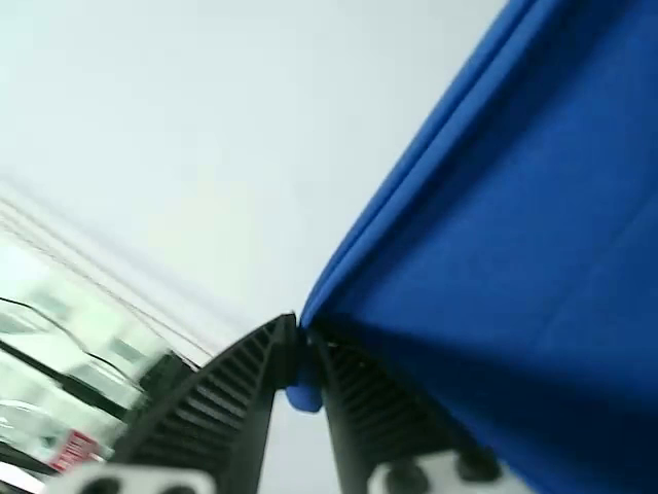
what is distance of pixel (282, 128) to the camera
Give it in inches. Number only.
12.4
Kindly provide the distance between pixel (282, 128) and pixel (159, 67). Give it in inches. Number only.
3.8
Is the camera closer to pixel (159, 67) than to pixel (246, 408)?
no
